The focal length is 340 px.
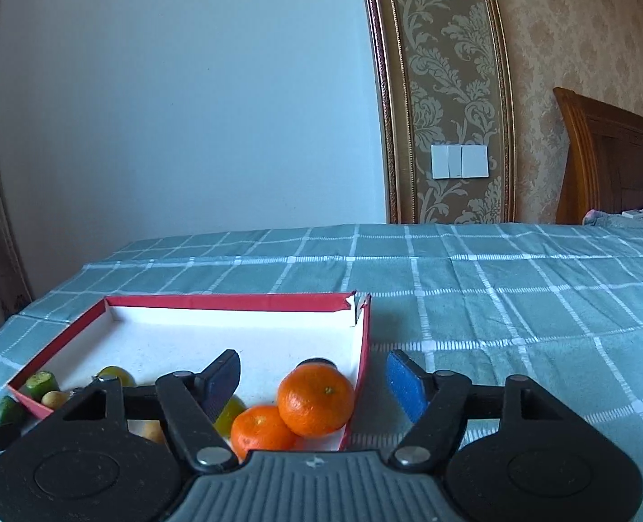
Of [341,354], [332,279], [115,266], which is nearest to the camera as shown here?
[341,354]

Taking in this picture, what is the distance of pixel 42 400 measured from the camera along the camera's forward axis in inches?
7.66

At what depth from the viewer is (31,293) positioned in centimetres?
87.0

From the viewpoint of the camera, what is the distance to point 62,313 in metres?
0.40

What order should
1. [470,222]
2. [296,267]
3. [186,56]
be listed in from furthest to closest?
[470,222] > [186,56] > [296,267]

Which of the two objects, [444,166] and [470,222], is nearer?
[444,166]

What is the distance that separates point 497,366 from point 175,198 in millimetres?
857

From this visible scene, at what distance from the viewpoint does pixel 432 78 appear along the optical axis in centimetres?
73.5

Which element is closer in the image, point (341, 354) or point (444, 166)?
point (341, 354)

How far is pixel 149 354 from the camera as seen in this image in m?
0.30

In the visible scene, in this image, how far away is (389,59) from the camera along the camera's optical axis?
0.70 m

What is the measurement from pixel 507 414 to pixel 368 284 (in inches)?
13.73

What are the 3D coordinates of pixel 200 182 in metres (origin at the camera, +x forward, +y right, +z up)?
(0.845, -0.320, 0.212)

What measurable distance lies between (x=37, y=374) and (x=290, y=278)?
334mm

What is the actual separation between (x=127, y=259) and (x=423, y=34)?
34.00 inches

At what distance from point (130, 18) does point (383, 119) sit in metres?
0.78

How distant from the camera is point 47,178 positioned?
0.77m

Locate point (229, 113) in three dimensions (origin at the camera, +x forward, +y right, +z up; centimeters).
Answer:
(78.8, -23.3, 38.1)

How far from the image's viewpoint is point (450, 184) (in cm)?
83.1

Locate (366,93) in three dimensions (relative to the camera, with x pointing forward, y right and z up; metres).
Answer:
(0.782, 0.115, 0.425)

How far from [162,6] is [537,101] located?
1142 mm

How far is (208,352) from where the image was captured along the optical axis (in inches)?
11.81
